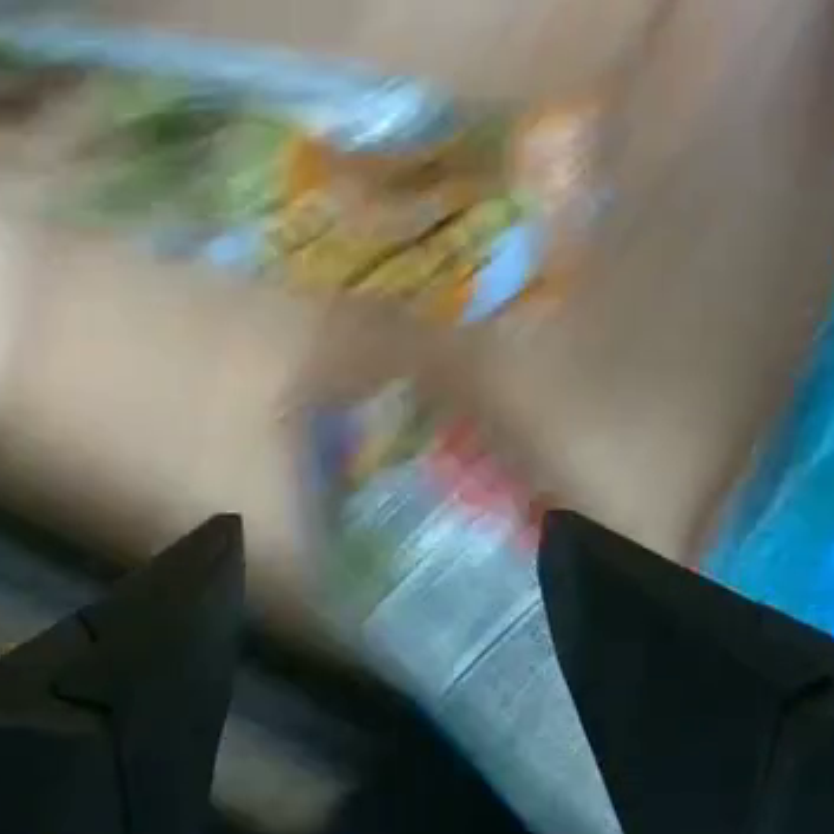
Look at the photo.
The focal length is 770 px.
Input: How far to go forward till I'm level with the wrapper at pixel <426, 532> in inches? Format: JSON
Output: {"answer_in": 1}
